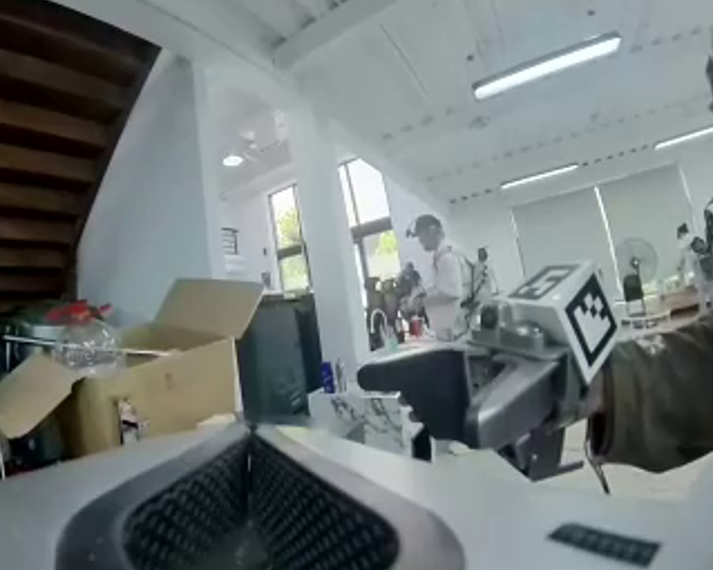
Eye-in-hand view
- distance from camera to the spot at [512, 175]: 511.1 centimetres
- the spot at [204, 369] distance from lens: 104.0 centimetres
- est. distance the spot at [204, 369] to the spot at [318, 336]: 124.8 centimetres
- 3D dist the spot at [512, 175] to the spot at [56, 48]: 563.4 centimetres
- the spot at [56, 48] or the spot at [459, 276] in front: The spot at [56, 48]
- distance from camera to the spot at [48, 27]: 88.5 centimetres
